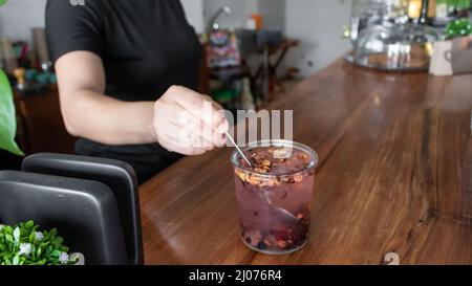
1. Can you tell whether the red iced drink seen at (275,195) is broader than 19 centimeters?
no
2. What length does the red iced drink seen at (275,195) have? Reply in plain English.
close to 12.5 centimeters
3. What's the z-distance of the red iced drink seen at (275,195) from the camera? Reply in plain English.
Maybe 69.9 centimeters.
